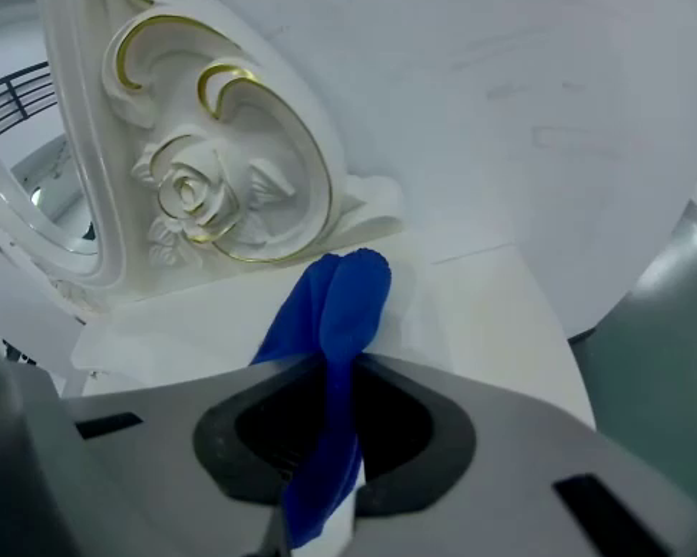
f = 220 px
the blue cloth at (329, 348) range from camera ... 10.6 centimeters.
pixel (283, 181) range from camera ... 12.2 centimeters.
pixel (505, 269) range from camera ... 21.9 centimeters.
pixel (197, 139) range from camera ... 9.5 centimeters.
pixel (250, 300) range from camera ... 19.6 centimeters.
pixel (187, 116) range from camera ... 8.5 centimeters.
